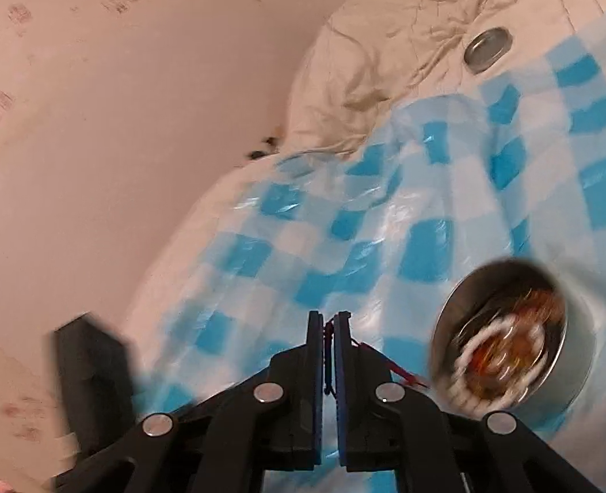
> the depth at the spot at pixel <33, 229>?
64.3cm
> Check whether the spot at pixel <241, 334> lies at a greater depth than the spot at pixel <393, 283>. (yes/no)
Yes
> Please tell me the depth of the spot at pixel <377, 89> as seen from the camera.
69.4cm
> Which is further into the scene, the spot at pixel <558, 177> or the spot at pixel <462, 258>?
The spot at pixel <462, 258>
